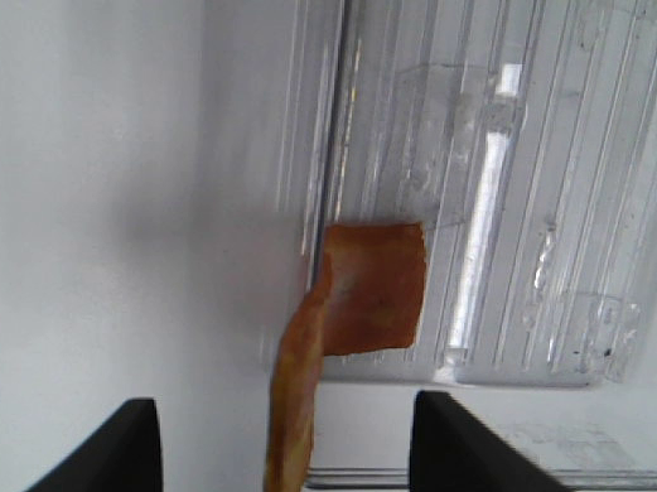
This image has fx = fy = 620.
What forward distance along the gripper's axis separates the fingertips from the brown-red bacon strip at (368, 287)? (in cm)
8.3 cm
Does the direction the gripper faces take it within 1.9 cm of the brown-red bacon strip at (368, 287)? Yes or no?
no
